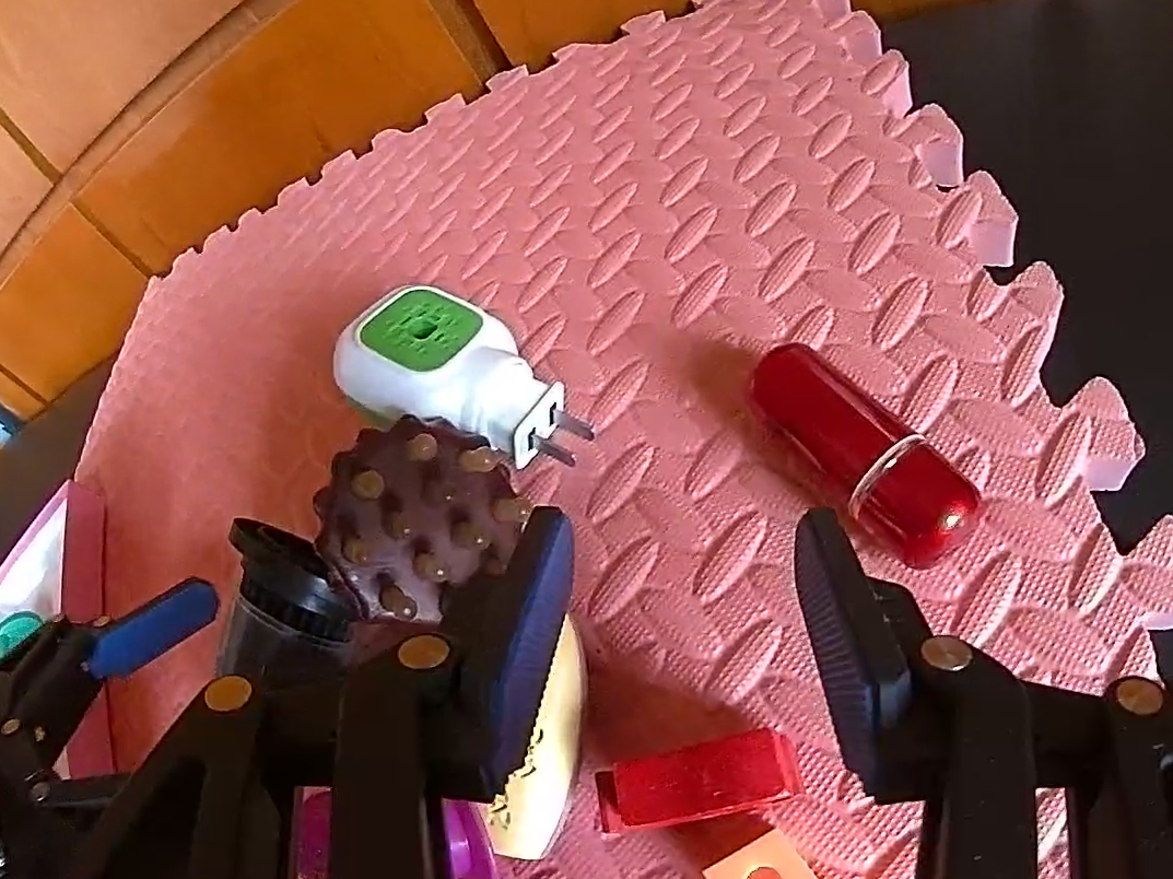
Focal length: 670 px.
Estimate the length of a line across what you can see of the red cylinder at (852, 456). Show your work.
Actual size: about 2.5 cm
Opposite edges: (823, 489), (891, 414)
Apparent size = sqrt((891 - 823)^2 + (489 - 414)^2) = 101 px
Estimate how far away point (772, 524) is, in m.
0.177
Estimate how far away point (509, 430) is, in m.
0.197
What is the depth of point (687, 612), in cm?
17.0
